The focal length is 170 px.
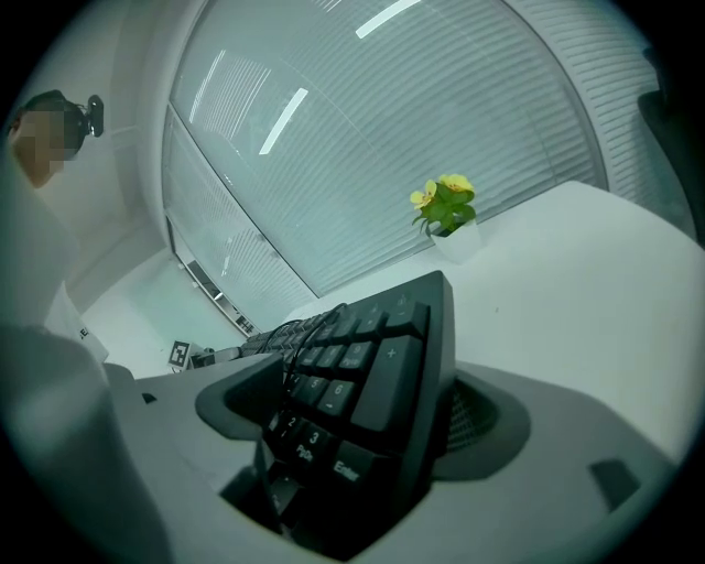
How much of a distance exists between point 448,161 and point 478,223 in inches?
6.67

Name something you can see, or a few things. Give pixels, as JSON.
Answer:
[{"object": "thin black cable", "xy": [304, 340]}]

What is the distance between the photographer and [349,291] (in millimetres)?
578

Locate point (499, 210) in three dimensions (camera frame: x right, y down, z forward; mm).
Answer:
(359, -166, 312)

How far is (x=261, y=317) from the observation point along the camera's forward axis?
3.868 ft

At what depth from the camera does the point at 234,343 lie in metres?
1.802

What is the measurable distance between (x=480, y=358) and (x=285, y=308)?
0.981 meters

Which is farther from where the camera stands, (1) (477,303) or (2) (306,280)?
(2) (306,280)

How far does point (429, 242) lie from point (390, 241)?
11.9 centimetres

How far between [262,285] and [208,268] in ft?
2.331

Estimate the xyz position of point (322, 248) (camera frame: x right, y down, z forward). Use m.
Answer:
(-0.115, -0.116, 0.623)

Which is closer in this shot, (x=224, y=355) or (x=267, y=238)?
(x=224, y=355)

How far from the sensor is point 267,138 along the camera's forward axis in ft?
1.409

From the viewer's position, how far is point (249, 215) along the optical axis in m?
0.655

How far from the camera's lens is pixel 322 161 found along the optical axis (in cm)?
43.4

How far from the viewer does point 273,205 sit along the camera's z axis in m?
0.586

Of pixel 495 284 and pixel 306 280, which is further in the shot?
pixel 306 280

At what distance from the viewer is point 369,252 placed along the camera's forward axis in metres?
0.560
